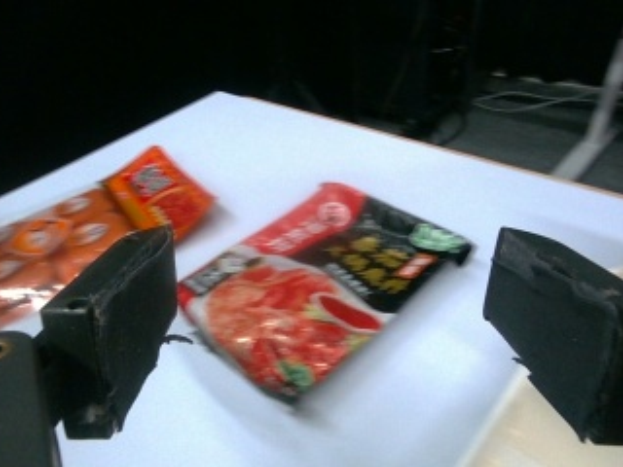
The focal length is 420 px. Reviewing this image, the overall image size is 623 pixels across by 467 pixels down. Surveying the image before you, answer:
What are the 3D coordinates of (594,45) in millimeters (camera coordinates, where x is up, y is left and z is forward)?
(780, -1172, 1808)

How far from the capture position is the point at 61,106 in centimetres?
107.5

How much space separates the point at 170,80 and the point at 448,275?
4.087ft

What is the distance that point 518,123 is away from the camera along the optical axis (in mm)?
1773

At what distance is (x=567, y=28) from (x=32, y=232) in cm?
214.1

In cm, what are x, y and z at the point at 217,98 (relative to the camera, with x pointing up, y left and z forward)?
(22.5, 15.8, 69.5)

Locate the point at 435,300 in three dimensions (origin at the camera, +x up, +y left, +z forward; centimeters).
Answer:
(-5.1, -9.4, 32.8)

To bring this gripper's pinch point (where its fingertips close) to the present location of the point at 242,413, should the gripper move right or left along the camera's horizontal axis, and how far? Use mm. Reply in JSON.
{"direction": "left", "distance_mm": 48}

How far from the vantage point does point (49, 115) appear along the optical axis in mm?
1060

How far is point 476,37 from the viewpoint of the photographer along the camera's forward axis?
148.9 cm

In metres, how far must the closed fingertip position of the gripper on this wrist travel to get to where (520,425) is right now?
0.181

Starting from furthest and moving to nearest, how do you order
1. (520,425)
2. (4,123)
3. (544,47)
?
(544,47) > (4,123) > (520,425)

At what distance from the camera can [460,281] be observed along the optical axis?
340 millimetres

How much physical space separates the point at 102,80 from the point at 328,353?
1173mm

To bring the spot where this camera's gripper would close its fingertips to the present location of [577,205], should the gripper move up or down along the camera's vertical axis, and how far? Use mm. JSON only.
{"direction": "up", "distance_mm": 32}

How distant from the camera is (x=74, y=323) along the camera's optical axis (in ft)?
0.198

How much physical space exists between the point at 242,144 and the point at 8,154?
80.7 centimetres

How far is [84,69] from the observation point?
3.592 ft

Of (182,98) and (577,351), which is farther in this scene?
(182,98)

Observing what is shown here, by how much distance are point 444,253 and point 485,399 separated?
10.8 cm

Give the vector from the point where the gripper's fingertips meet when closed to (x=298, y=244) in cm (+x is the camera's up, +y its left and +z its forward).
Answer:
(-0.3, 1.4, 24.7)

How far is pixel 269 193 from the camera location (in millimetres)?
465

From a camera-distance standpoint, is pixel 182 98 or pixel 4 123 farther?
pixel 182 98

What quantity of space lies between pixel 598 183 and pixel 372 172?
1.287 meters

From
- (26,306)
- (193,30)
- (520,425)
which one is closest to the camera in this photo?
(520,425)

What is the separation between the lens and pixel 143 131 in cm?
62.8

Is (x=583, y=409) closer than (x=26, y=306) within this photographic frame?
Yes
